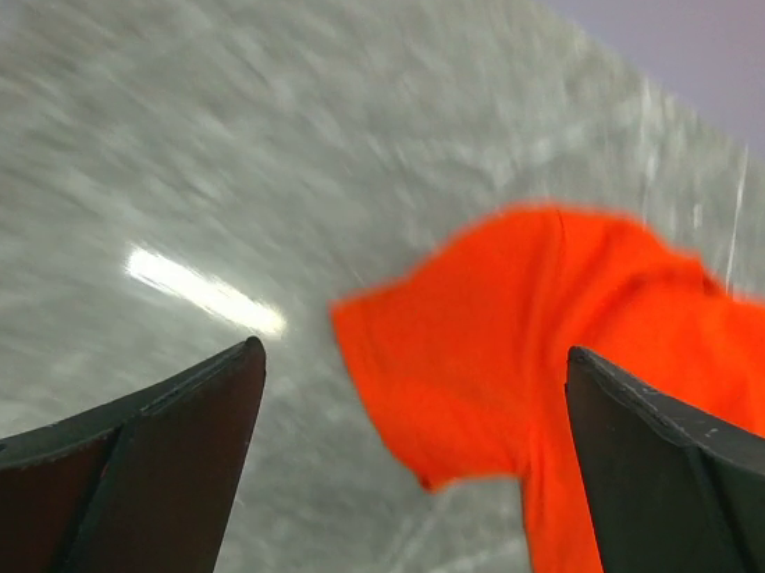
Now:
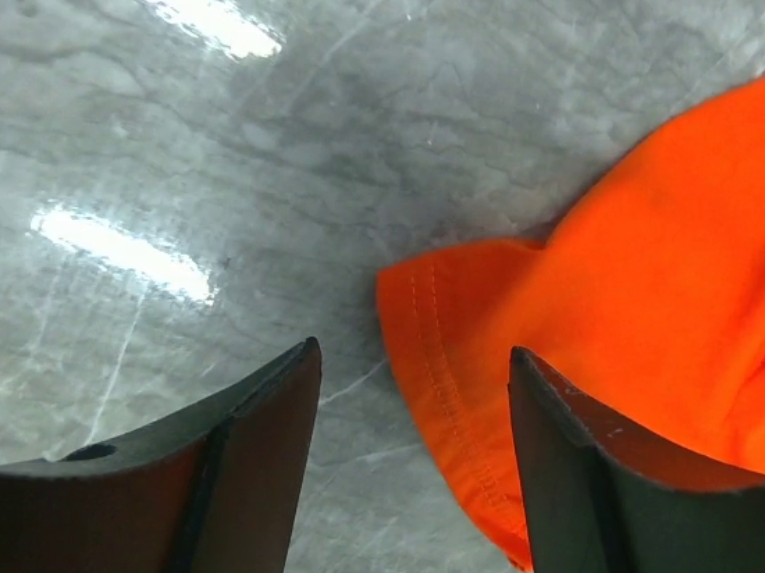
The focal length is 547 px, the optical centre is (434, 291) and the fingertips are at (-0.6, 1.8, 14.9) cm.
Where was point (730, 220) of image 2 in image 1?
[503, 277]
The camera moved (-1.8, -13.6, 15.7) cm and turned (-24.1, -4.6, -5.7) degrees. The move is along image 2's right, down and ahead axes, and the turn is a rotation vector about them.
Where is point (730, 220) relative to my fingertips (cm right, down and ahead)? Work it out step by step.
Match in image 1: (503, 277)
Lens distortion: small
Corrected for the turn = (503, 277) rotated by (24.1, 4.6, 5.7) degrees = (572, 38)
Disparity in y = 38 - 220 = -182 px
Pixels from centre = 38 - 291 = -253 px
Depth = (focal length * move down - pixels from centre * move ahead) / disparity = (547 * (-13.6) - (-253) * 15.7) / (-182) = (-7439.2 - (-3972.1)) / (-182) = -3467.1 / (-182) = 19.1 cm
Right of the camera: about 10.5 cm
Down from the camera: about -2.5 cm
Offset = (right, down, depth) - fingertips = (10.5, -2.5, 19.1) - (-0.6, 1.8, 14.9) = (11.1, -4.3, 4.2) cm
If I closed now, would that point be between the fingertips? no
